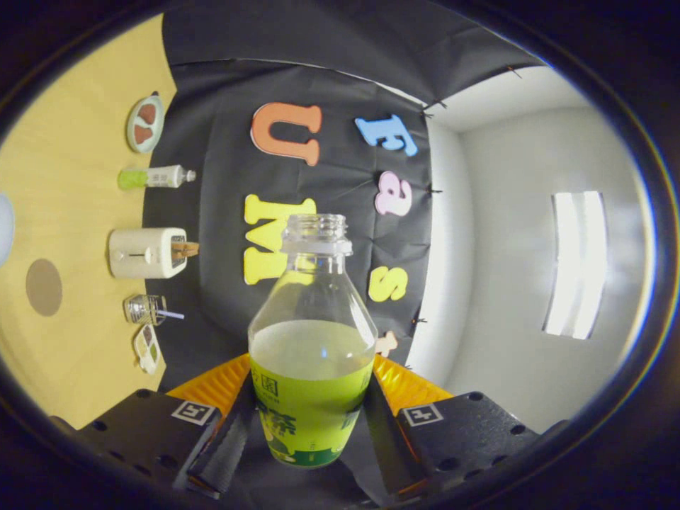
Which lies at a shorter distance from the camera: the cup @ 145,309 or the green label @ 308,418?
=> the green label
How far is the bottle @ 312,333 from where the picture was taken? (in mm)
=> 84 millimeters
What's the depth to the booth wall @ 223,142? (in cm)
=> 62.7 centimeters
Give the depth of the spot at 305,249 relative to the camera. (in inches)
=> 3.7 inches
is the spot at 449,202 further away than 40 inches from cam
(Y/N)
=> Y
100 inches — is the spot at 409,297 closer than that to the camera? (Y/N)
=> Y
